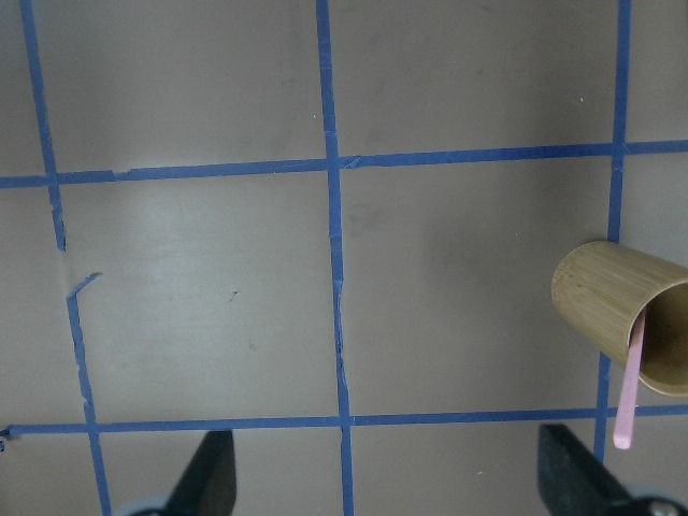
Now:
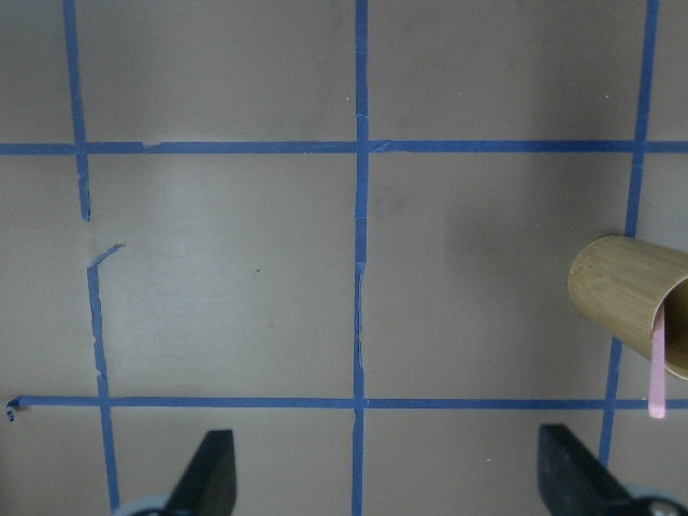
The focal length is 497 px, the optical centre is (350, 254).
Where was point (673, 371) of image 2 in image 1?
[653, 387]
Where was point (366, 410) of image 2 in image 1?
[352, 427]
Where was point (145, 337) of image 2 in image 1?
[128, 363]
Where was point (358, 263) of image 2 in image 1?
[335, 281]
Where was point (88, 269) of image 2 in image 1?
[67, 298]
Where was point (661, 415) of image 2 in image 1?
[626, 444]
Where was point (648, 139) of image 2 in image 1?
[627, 141]
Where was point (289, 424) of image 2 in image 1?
[276, 444]
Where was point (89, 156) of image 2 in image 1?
[61, 187]
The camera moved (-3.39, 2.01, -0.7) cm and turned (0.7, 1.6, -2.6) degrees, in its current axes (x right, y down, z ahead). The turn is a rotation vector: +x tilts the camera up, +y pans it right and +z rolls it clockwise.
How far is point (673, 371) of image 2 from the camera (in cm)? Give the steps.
In image 1: (653, 387)
Lens distortion: small
With the camera's turn undone = (653, 387) rotated by (-0.7, -1.6, 2.6) degrees = (629, 404)
Parallax in x = 629 - 673 = -44 px
Pixels from centre = 629 - 350 = 279 px
Depth = (focal length * move right - pixels from centre * move ahead) / parallax = (497 * (-3.39) - 279 * (-0.7)) / (-44) = (-1684.83 - (-195.3)) / (-44) = -1489.53 / (-44) = 33.9 cm
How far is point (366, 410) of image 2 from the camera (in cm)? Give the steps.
In image 1: (352, 427)
Lens distortion: small
With the camera's turn undone = (352, 427) rotated by (-0.7, -1.6, 2.6) degrees = (330, 434)
Parallax in x = 330 - 366 = -36 px
Pixels from centre = 330 - 350 = -20 px
Depth = (focal length * move right - pixels from centre * move ahead) / parallax = (497 * (-3.39) - (-20) * (-0.7)) / (-36) = (-1684.83 - 14) / (-36) = -1698.83 / (-36) = 47.2 cm
